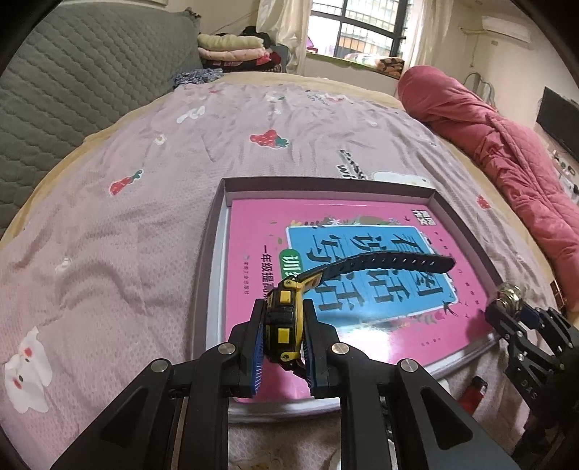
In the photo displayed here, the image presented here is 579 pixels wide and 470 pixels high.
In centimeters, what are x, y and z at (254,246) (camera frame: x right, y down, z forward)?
(-3.0, -0.2, 21.0)

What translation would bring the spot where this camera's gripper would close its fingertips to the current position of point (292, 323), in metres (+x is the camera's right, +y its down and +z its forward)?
(0.003, -0.004, -0.042)

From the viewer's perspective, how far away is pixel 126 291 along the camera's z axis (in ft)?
0.524

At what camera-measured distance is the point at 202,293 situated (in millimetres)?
147

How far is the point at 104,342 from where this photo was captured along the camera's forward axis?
12.3 centimetres

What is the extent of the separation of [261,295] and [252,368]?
10.5 cm

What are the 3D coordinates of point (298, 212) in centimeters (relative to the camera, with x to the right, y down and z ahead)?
(1.4, -4.0, 24.8)

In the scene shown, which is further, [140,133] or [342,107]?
[342,107]

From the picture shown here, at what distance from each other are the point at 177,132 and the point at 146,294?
35.9 cm

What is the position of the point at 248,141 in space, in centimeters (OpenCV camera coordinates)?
(-6.7, -19.2, 36.6)

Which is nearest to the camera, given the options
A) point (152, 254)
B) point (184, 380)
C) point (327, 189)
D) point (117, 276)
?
point (184, 380)

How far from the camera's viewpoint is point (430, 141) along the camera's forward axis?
54.9cm

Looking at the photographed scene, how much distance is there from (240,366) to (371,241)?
196 mm

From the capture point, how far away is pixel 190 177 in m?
0.276

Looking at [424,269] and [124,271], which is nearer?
[424,269]

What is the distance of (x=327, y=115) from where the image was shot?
50.1 cm

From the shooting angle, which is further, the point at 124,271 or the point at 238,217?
the point at 238,217

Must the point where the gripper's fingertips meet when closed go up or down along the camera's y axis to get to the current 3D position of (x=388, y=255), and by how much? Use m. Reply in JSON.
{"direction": "up", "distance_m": 0.030}

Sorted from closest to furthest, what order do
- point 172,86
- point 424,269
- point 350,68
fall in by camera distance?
point 424,269 → point 172,86 → point 350,68

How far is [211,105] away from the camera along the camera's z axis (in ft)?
1.580

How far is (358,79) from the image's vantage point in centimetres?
211.4

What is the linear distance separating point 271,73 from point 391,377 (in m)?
1.662

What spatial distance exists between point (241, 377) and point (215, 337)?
8.6 cm

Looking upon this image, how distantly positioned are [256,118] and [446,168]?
476 millimetres

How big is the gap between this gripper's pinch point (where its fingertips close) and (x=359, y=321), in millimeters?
72

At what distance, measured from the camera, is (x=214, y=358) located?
0.226 feet

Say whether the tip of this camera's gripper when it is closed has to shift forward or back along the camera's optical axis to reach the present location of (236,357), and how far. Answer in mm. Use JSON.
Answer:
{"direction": "back", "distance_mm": 58}
